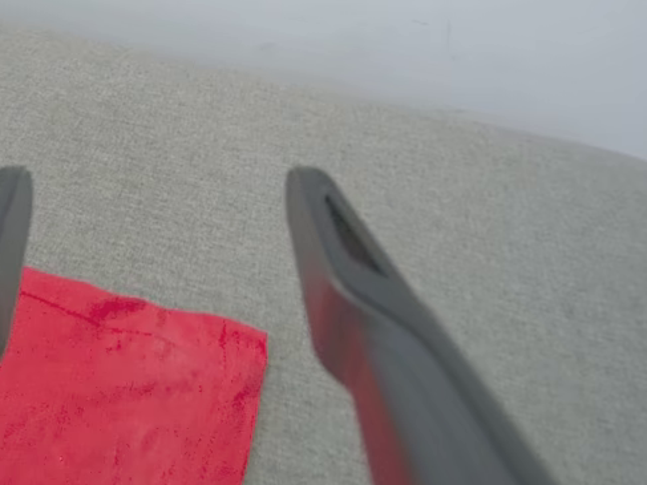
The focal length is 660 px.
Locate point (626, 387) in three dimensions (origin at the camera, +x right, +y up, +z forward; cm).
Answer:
(12.1, -5.8, 31.7)

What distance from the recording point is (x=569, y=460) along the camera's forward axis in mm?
284

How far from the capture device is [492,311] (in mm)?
322

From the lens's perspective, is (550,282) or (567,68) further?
(567,68)

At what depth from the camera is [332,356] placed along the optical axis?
0.091 m

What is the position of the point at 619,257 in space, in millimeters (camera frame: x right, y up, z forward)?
(144, -5, 375)

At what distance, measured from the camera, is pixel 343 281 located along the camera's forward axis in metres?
0.088

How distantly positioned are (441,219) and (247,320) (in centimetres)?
12.6

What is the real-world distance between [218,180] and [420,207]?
0.104 meters

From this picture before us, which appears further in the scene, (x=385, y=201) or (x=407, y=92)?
(x=407, y=92)

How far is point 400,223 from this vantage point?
1.126 ft

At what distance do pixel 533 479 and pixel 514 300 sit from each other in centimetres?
26.7

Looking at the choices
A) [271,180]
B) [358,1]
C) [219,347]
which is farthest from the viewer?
[358,1]

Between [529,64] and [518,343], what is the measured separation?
34.5 cm

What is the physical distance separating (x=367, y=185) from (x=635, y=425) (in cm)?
15.0

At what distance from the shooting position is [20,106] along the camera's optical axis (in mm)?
329

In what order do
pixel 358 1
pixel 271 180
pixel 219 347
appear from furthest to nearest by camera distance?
pixel 358 1 → pixel 271 180 → pixel 219 347

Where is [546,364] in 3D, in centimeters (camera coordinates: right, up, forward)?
(8.9, -4.9, 31.2)

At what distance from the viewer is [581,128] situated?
629mm

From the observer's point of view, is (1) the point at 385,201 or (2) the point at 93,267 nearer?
(2) the point at 93,267

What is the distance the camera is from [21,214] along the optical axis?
0.090m

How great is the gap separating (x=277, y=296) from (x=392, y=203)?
0.093 m

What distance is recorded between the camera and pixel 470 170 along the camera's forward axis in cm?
39.2
